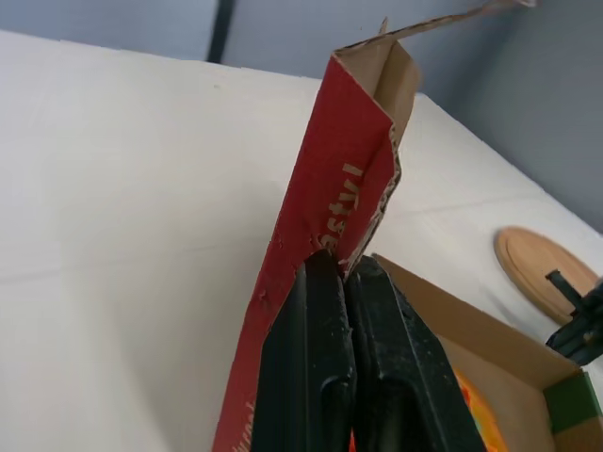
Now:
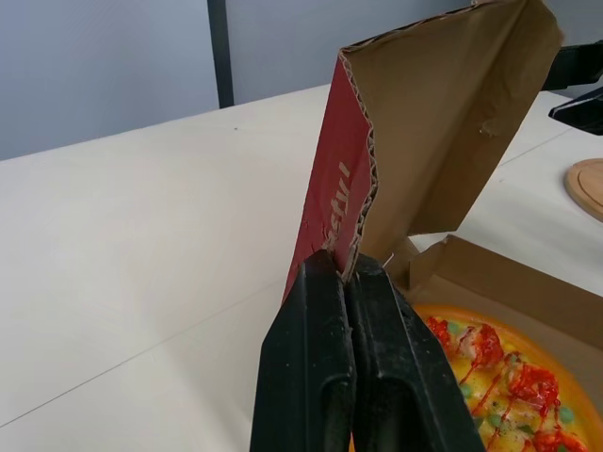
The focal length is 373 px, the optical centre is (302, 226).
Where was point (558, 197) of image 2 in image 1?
[485, 253]
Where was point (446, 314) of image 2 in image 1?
hidden
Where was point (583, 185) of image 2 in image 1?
[509, 248]
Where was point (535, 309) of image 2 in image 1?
hidden
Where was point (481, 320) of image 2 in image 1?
hidden
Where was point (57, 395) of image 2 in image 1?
out of view
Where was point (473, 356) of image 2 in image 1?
hidden
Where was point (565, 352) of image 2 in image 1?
hidden
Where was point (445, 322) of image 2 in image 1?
hidden
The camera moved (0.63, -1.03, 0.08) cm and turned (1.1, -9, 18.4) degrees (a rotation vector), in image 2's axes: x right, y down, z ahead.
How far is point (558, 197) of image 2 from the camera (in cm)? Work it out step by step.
Match in image 1: (485, 253)
Lens distortion: small
Without the rotation = (485, 253) rotated by (-1.1, 9, -18.4) degrees = (564, 188)
Parallax in y = 188 - 197 = -9 px, too small to triangulate
Depth by eye ~ 46.0 cm
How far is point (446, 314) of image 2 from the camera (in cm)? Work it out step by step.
Match in image 1: hidden, so can't triangulate
Depth by eye ~ 29.6 cm
